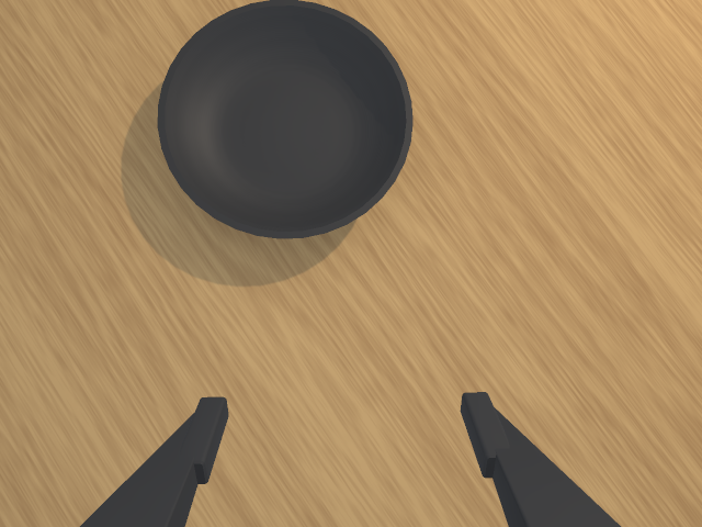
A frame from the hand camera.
Prompt: Check whether the distance from the camera to the point at (415, 163) exceeds 530 mm. Reply YES or NO.
Response: NO.

Prompt: How far into the scene is the bowl at (285, 119), counting from the camera?
Response: 213 mm.

Prompt: What is the depth value of the point at (123, 119)?
Response: 212 mm.

Prompt: For this image, determine the depth of the point at (57, 11).
Response: 218 mm.

Prompt: What is the distance between the camera and the point at (484, 239)?
Response: 214 mm.

Prompt: Please report the distance between the lens and the point at (635, 397).
Response: 207 mm.

